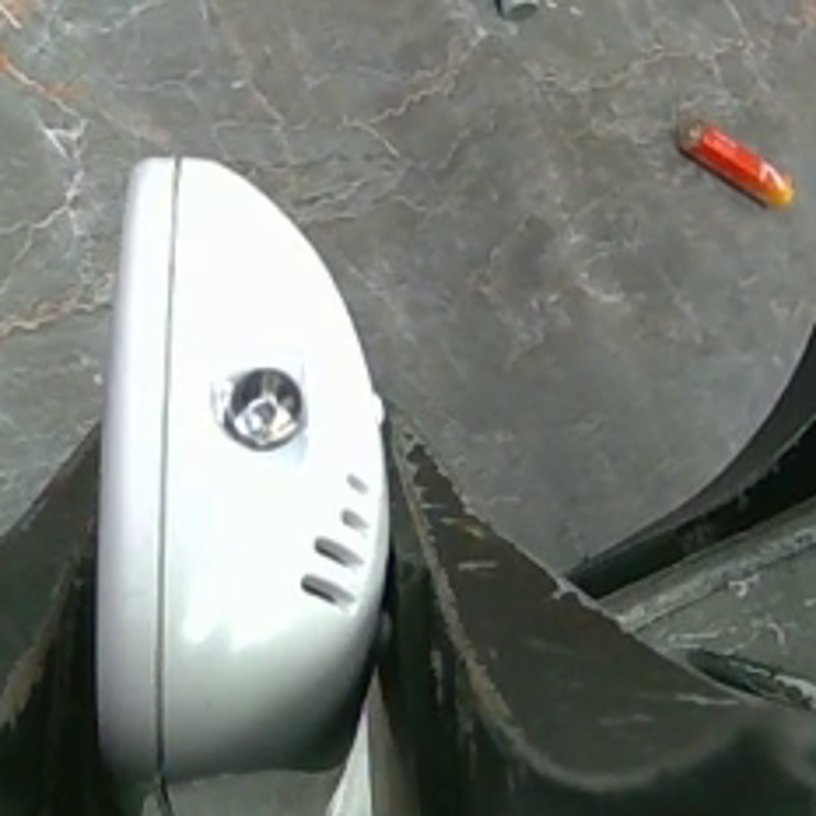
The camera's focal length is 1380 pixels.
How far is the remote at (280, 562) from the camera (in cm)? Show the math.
Physical span ≈ 1.9 cm
Edge pixels: (100, 556), (387, 566)
Span in pixels = √((387 − 100)² + (566 − 556)²) = 287 px
Distance from the camera = focal length × physical span ÷ span in pixels = 1380 × 1.9 ÷ 287 = 9.1 cm
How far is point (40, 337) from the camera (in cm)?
23.5
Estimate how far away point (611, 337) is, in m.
0.339
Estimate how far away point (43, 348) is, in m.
0.234
